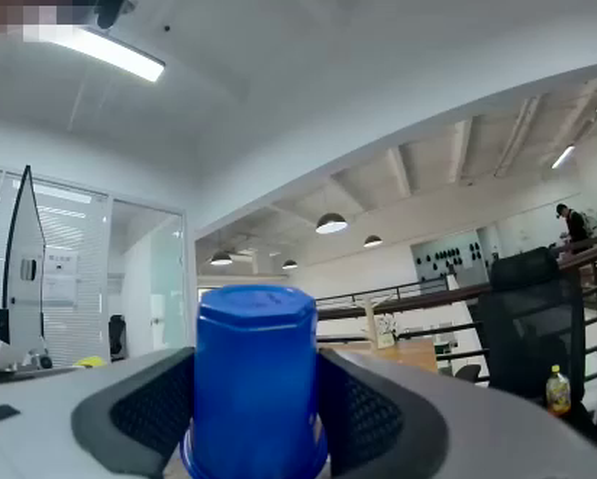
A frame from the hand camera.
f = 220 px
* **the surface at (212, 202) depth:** 262cm
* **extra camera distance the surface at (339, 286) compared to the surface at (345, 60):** 580cm
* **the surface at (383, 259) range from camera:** 707cm
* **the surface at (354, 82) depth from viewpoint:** 177cm
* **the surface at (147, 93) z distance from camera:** 194cm
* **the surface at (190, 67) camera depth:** 186cm
